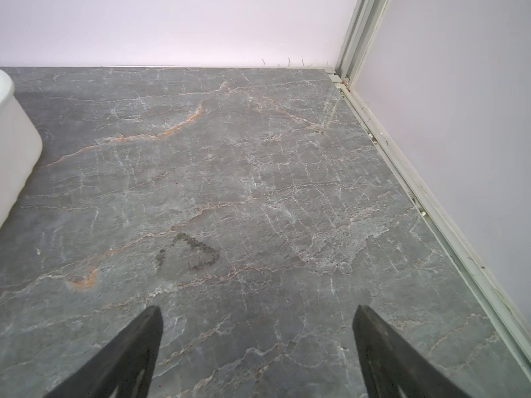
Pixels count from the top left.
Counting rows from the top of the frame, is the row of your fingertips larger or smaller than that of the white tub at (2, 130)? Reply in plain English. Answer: The row number is larger for the fingertips.
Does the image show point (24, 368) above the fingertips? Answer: No.
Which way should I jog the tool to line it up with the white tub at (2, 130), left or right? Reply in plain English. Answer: Going by the photo, left.
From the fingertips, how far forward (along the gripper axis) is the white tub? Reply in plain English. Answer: About 11.9 centimeters, forward only.
